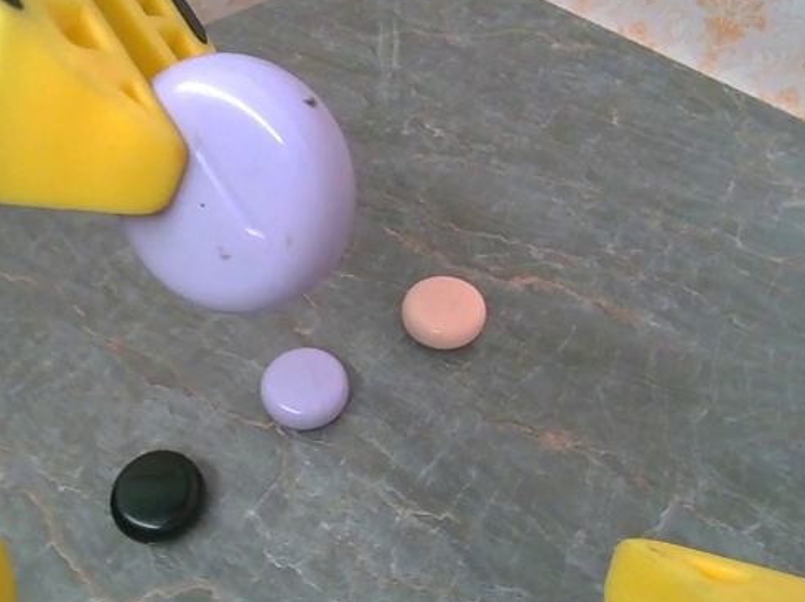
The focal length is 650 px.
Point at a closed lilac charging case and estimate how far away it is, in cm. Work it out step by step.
Position in the image: (252, 178)
Endpoints: (219, 310), (271, 63)
Size in the image = √((271 - 219)² + (310 - 63)²) = 252 px
True size ≈ 4.7 cm
Depth = focal length × true size / size in the image = 650 × 4.7 / 252 = 12.1 cm
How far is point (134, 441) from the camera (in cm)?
36.8
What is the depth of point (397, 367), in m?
0.380
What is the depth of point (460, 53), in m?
0.581
